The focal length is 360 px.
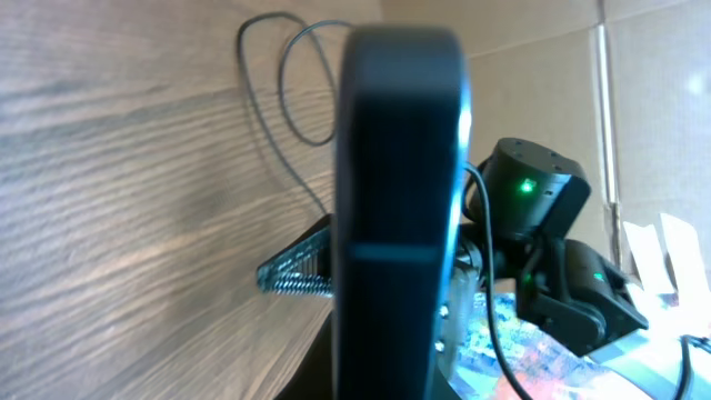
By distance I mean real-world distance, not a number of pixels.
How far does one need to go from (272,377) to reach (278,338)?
0.038 m

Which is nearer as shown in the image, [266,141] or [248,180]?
[248,180]

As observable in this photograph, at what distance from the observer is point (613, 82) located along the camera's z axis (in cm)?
73.2

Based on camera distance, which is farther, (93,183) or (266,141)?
(266,141)

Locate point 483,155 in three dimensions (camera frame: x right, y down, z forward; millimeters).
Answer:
(305, -110, 866)

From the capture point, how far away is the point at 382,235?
4.6 centimetres

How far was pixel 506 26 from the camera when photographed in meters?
0.775

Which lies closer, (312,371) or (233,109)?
(312,371)

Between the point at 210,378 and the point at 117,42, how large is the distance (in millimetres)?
277

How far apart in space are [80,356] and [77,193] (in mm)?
101

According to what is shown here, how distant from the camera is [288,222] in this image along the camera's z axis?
431mm

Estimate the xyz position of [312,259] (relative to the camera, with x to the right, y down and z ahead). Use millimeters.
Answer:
(-33, 44, 274)

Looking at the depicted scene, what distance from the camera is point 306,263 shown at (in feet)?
0.890

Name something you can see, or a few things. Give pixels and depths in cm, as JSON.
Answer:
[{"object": "phone", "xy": [401, 190], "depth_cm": 4.4}]

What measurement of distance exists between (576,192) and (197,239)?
0.300m

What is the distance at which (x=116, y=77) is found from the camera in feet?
0.862

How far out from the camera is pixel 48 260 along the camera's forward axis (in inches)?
8.34

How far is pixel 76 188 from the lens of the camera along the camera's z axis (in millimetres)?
230
